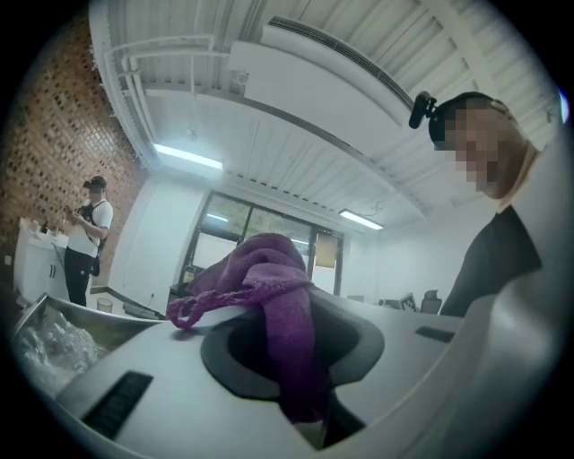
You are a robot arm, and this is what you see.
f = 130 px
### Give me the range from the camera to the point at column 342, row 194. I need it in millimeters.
I'd estimate 2538 mm.

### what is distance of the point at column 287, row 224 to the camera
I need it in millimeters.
That's 3163 mm.

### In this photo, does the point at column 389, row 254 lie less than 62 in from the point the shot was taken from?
nope

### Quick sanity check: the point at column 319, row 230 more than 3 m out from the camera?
yep

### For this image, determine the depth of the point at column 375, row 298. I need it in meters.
Its depth is about 3.336 m.

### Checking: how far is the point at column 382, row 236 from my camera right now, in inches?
The depth is 144.1 in.

